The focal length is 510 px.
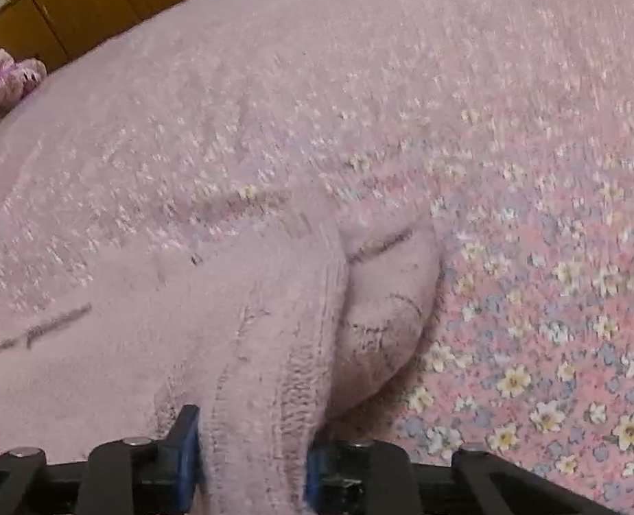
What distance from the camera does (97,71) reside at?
92.7 centimetres

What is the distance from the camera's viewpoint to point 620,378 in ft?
0.472

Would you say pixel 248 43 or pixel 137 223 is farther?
pixel 248 43

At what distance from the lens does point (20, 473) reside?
7.2 centimetres

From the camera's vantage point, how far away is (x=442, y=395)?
165 millimetres

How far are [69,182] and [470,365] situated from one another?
44.5cm

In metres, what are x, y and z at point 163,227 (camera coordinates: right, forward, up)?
(-0.099, 0.322, 0.021)

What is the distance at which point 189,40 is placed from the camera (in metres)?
0.745

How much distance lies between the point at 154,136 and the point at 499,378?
0.402 meters

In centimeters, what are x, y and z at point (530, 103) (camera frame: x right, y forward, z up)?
(12.8, 27.6, 9.2)

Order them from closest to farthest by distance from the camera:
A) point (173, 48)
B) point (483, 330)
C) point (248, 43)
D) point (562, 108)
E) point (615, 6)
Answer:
1. point (483, 330)
2. point (562, 108)
3. point (615, 6)
4. point (248, 43)
5. point (173, 48)

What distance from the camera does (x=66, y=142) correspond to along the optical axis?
0.591m

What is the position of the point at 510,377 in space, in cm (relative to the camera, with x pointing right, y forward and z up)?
(6.7, 16.1, -3.9)

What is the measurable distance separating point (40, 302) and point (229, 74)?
313mm

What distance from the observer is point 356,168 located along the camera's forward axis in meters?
0.293

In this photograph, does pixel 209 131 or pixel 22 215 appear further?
pixel 22 215

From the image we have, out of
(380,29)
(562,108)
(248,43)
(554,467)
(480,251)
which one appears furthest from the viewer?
(248,43)

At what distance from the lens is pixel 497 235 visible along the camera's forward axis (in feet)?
0.694

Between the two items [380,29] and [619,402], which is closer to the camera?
[619,402]

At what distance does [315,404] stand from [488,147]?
0.192m

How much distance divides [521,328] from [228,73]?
0.444 metres

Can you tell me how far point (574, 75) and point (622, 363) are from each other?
0.210 metres

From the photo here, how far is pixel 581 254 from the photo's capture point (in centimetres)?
18.6
